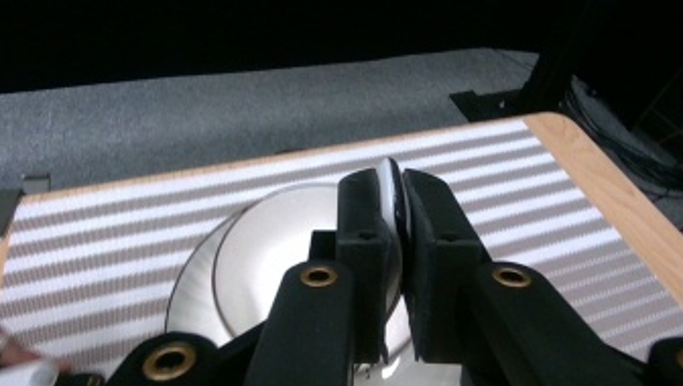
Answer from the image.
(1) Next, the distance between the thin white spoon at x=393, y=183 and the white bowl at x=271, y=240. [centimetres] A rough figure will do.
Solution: 18 centimetres
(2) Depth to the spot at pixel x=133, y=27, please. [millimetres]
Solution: 1070 millimetres
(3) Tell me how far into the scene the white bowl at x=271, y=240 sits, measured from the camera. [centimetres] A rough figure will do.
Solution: 27 centimetres
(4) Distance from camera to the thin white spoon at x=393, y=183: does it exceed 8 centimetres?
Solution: Yep
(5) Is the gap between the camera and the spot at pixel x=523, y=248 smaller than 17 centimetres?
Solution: Nope
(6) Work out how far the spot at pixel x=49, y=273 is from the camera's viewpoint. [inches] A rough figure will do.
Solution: 12 inches
